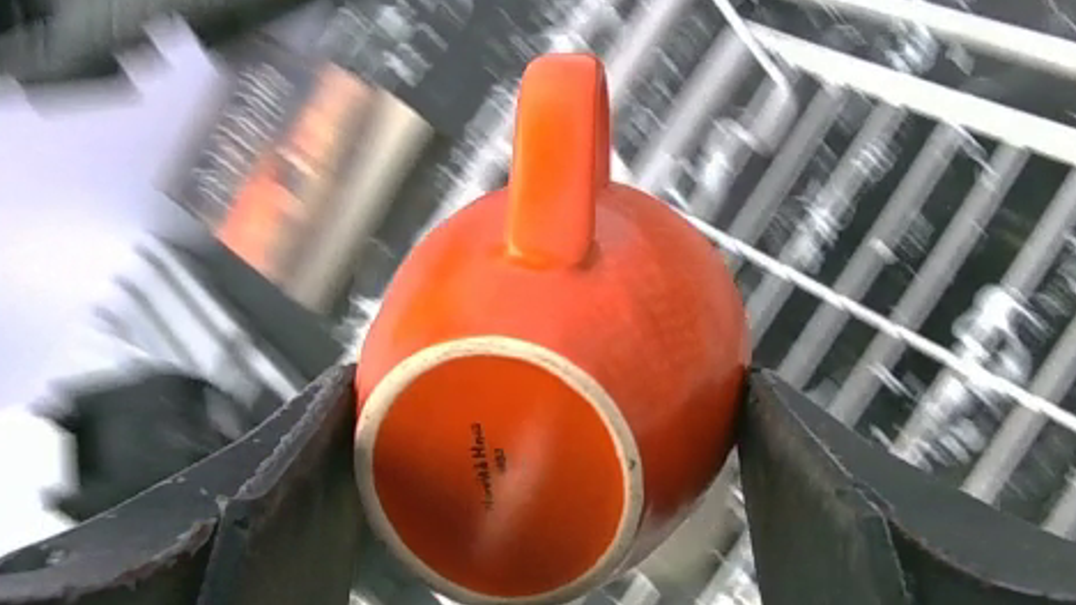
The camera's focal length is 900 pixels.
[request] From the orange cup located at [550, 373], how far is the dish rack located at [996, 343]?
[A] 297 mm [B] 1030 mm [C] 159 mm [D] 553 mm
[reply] A
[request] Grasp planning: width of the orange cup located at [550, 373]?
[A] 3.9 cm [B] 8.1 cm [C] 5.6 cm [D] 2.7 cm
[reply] C
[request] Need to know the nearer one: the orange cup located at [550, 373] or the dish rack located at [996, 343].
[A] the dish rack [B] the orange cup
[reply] B
